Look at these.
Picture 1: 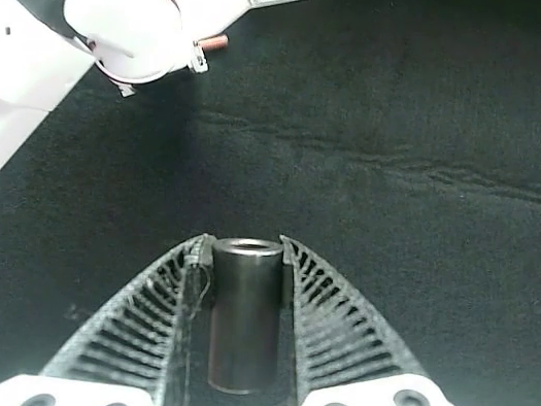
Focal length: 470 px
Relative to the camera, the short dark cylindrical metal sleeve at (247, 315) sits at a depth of 13 centimetres.
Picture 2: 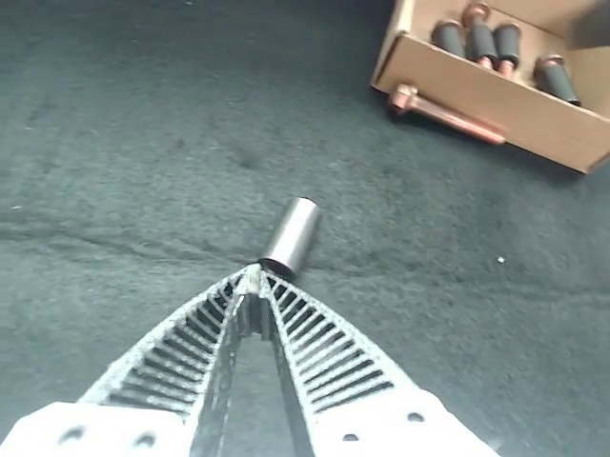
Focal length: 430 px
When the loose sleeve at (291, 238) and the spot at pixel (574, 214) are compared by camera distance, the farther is the spot at pixel (574, 214).
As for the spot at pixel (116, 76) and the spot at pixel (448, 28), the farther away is the spot at pixel (448, 28).
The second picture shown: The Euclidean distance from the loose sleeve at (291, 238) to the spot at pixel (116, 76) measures 12 centimetres.
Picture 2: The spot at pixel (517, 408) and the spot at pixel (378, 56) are 21 centimetres apart.
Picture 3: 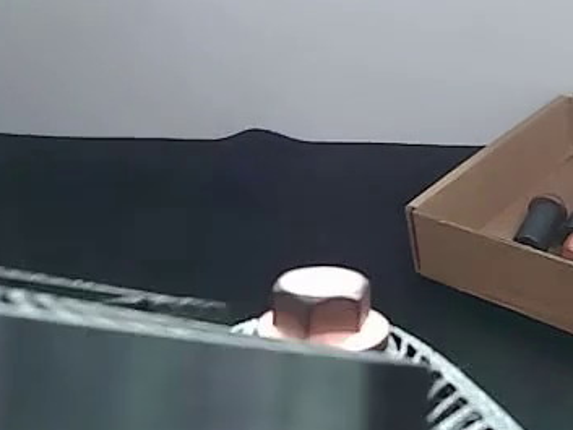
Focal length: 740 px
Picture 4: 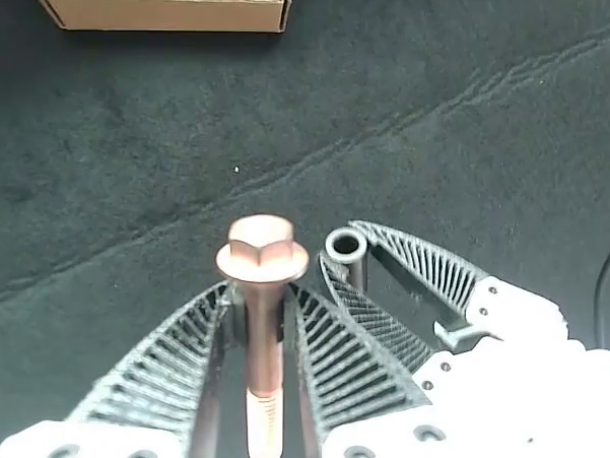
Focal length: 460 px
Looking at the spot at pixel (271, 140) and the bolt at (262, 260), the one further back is the spot at pixel (271, 140).
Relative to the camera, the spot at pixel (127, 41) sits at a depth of 31 centimetres.
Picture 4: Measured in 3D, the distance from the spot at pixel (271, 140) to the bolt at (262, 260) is 22 centimetres.
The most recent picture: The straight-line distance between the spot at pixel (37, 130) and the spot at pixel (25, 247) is 7 centimetres.
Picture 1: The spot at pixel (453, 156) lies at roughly 36 centimetres from the camera.
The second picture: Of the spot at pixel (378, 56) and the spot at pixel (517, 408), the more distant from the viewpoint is the spot at pixel (378, 56).
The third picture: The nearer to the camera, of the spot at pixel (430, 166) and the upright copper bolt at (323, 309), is the upright copper bolt at (323, 309).
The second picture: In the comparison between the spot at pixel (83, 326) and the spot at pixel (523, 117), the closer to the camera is the spot at pixel (83, 326).
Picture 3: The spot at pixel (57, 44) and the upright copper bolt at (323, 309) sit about 56 centimetres from each other.
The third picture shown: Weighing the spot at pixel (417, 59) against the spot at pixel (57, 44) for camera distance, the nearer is the spot at pixel (417, 59).
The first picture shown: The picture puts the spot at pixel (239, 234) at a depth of 33 centimetres.
